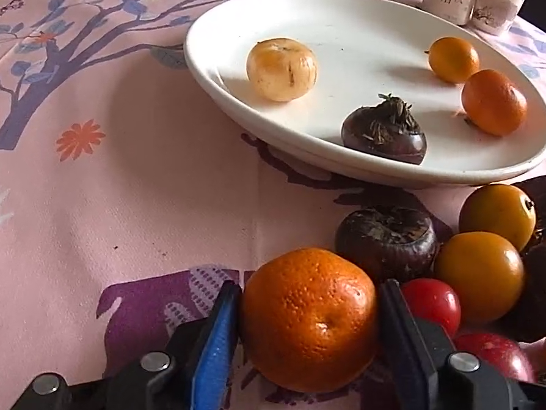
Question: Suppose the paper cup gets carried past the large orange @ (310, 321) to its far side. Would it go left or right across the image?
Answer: left

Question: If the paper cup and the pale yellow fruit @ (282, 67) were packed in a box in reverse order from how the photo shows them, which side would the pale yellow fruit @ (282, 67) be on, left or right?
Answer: right

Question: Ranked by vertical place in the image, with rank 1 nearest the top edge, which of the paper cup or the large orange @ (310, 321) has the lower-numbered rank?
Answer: the paper cup

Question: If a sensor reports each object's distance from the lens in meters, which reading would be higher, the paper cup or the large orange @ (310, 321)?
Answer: the paper cup

